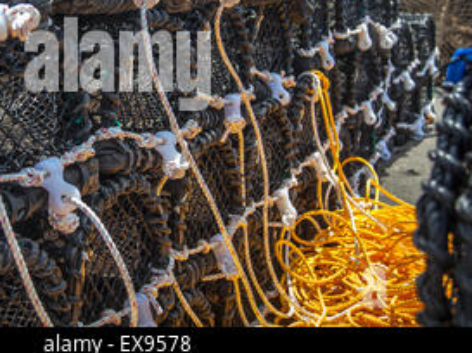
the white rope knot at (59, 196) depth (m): 1.9
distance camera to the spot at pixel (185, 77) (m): 2.3
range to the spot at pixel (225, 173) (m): 2.6
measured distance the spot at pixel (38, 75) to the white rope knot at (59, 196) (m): 0.2
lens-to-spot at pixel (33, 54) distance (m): 1.9
